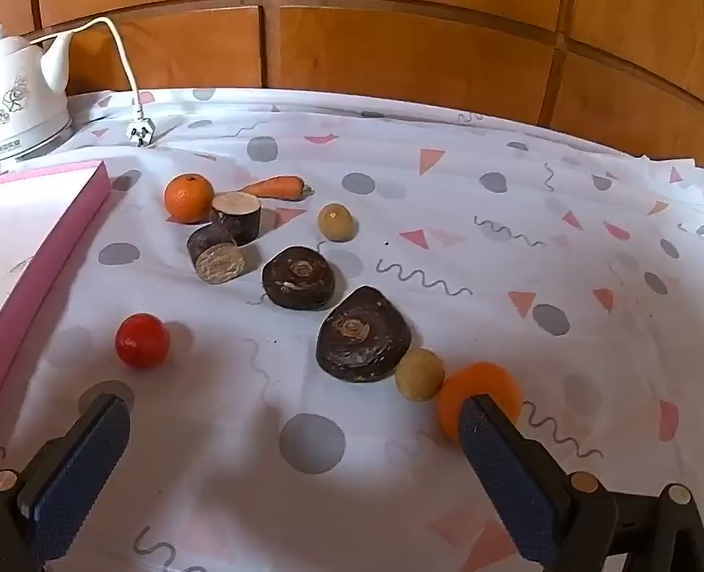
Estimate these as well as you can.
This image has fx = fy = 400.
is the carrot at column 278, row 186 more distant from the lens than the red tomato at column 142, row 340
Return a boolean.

true

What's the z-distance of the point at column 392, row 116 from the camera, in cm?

48.4 cm

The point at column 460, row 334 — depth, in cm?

23.9 cm

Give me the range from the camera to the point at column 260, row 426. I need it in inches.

7.0 in

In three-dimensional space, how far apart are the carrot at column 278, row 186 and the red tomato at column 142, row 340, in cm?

18.4 cm

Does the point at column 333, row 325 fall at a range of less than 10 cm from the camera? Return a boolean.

false

